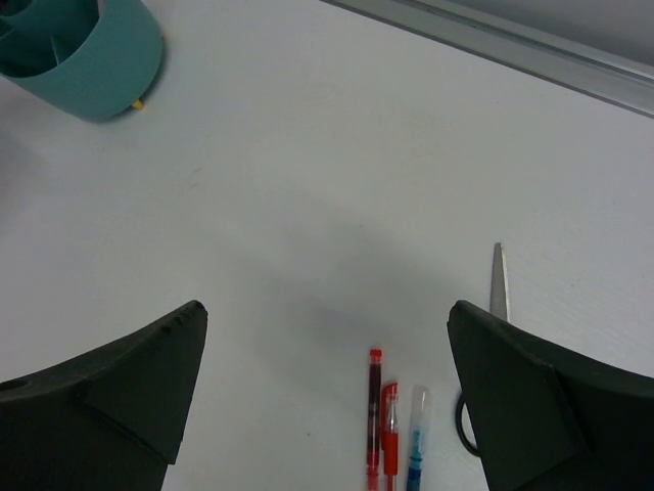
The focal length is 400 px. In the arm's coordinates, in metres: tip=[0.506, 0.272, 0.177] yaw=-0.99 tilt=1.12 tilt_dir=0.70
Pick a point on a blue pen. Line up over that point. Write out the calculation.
Blue pen: pixel (421, 404)
Going straight down, the gripper lands at: (388, 335)
Gap right in the image ~ 0.023 m
Gap up in the image ~ -0.052 m
Image right, in the arm's axes = (cos(yaw), sin(yaw)) = (cos(-0.99), sin(-0.99)) = (0.549, -0.836)
Image up, in the arm's axes = (-sin(yaw), cos(yaw)) = (0.836, 0.549)
Move = gap right * image right + gap up * image up = 0.023 * (0.549, -0.836) + (-0.052) * (0.836, 0.549) = (-0.031, -0.048) m
New position = tip + move = (0.506, 0.272) + (-0.031, -0.048) = (0.475, 0.224) m
Distance to move = sqrt((-0.031)**2 + (-0.048)**2) = 0.057 m
Lined up before moving (within 0.02 m)? 0.057 >= 0.02, so no
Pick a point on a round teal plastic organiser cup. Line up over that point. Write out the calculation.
Round teal plastic organiser cup: pixel (96, 79)
Going straight down, the gripper lands at: (388, 335)
Gap right in the image ~ -0.256 m
Gap up in the image ~ 0.241 m
Image right, in the arm's axes = (cos(yaw), sin(yaw)) = (cos(-0.99), sin(-0.99)) = (0.549, -0.836)
Image up, in the arm's axes = (-sin(yaw), cos(yaw)) = (0.836, 0.549)
Move = gap right * image right + gap up * image up = -0.256 * (0.549, -0.836) + 0.241 * (0.836, 0.549) = (0.061, 0.346) m
New position = tip + move = (0.506, 0.272) + (0.061, 0.346) = (0.567, 0.618) m
Distance to move = sqrt(0.061**2 + 0.346**2) = 0.351 m
Lined up before moving (within 0.02 m)? 0.351 >= 0.02, so no
